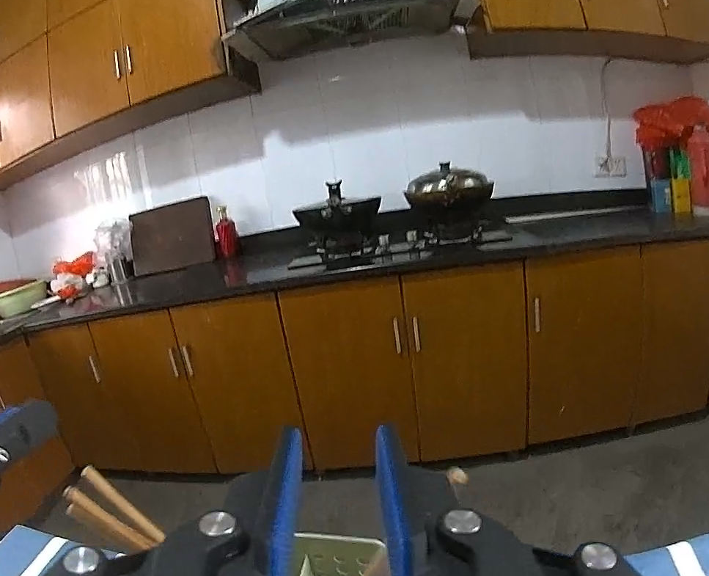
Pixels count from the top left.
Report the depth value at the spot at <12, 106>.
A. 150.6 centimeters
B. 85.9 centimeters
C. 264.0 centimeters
A
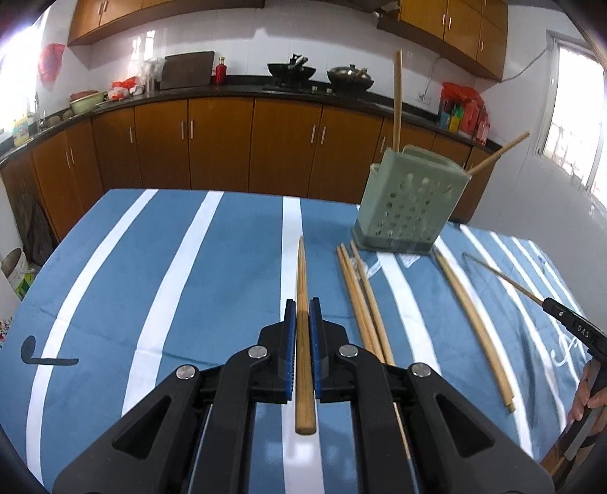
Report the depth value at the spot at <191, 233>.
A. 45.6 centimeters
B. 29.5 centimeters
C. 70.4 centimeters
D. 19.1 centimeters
B
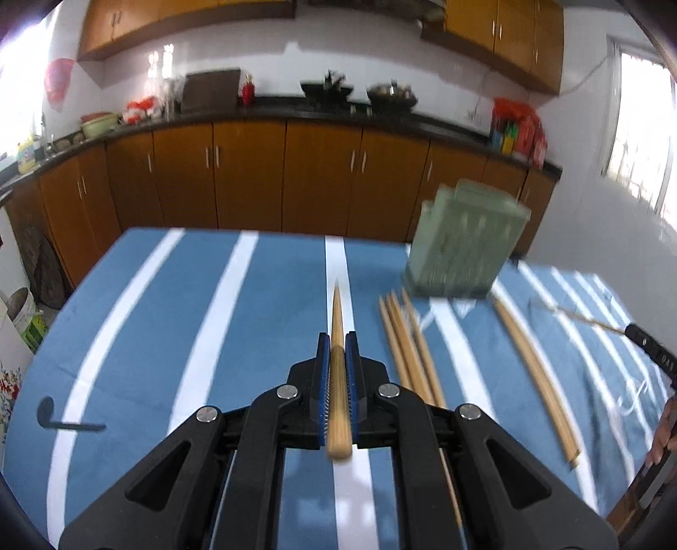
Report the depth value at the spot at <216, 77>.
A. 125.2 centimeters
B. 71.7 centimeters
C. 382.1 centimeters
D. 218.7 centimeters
A
